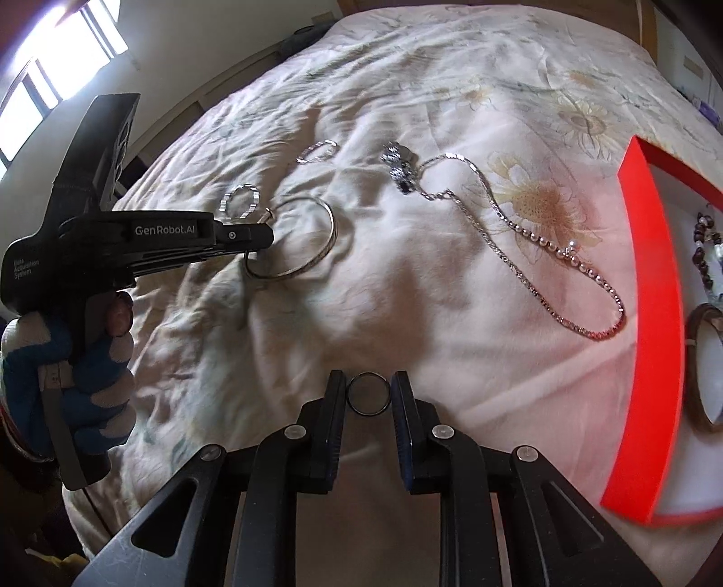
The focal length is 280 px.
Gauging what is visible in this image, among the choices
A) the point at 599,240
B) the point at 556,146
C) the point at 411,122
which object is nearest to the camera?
the point at 599,240

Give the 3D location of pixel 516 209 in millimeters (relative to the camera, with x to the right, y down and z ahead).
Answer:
(87, -58, 140)

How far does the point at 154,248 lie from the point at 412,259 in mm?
125

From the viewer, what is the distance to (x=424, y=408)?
93 millimetres

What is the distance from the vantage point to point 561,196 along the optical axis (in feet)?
0.442

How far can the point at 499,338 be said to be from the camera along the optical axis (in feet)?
0.389

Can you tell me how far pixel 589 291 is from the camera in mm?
112

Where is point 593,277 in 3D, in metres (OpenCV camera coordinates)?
(0.122, -0.016, 0.114)

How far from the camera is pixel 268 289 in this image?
0.172 m

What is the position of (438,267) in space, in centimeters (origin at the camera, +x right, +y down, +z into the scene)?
(3.6, -2.1, 14.0)

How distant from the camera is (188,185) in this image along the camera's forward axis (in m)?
0.270

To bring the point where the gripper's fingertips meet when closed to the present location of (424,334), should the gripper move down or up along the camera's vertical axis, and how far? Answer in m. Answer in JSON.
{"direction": "up", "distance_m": 0.024}

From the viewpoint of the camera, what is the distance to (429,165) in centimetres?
18.4

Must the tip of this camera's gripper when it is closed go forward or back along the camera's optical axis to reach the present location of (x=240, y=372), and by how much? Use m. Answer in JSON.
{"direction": "forward", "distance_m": 0.024}

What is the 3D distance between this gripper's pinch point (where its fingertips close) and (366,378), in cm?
0.4

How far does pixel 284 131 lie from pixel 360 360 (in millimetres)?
258

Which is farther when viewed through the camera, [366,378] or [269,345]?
[269,345]

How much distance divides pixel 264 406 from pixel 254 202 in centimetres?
17.4

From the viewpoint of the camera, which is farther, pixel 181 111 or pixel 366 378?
pixel 181 111

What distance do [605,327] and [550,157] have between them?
125 mm

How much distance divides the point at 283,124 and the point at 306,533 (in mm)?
352

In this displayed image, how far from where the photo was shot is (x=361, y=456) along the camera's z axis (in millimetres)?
112

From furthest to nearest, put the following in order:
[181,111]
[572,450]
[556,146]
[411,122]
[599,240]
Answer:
[181,111], [411,122], [556,146], [599,240], [572,450]

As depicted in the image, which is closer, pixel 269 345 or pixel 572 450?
pixel 572 450

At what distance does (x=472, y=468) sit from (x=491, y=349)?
2.69 inches

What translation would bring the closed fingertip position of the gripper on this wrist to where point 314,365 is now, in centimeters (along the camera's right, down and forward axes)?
(-2.8, -0.8, 0.6)

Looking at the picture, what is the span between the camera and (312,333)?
145mm
